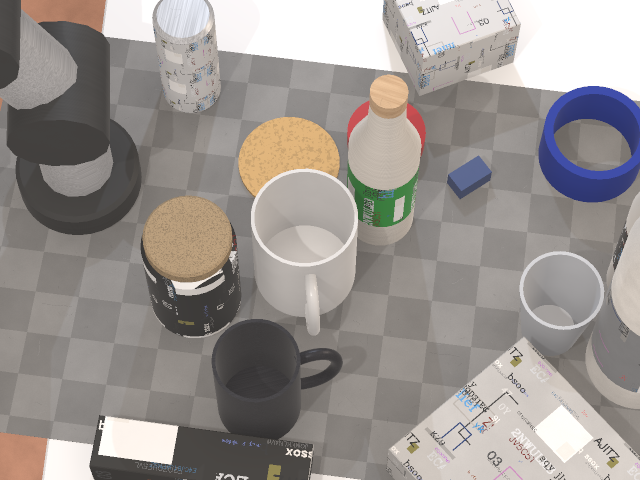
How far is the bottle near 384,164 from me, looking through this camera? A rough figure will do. 154 centimeters.
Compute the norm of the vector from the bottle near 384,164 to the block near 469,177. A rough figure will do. 17 centimeters.
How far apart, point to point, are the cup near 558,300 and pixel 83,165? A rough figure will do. 42 centimeters.
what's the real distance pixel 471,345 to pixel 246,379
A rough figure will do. 20 centimeters.
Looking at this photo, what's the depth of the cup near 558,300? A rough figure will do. 165 centimeters.
